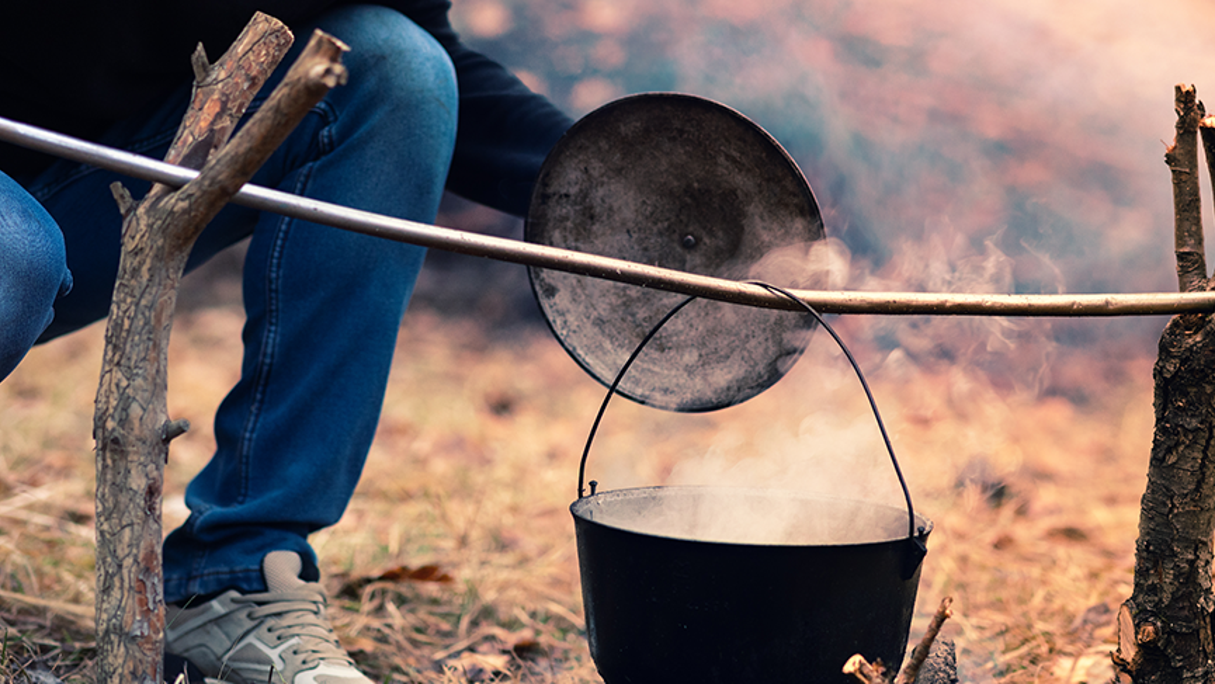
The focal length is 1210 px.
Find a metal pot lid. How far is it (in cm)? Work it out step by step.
Location: (674, 225)
Edge pixels: (634, 96), (718, 406)
Apparent size = sqrt((718 - 634)**2 + (406 - 96)**2) = 321 px
True size ~ 28.6 cm
Depth = focal length * true size / apparent size = 1210 * 28.6 / 321 = 107.8 cm
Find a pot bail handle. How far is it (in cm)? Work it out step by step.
Location: (844, 351)
Edge pixels: (618, 368), (892, 441)
Apparent size = sqrt((892 - 618)**2 + (441 - 368)**2) = 284 px
True size ~ 20.3 cm
Depth = focal length * true size / apparent size = 1210 * 20.3 / 284 = 86.5 cm
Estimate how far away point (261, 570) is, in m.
1.021
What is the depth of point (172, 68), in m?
1.060
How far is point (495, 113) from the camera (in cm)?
118.5
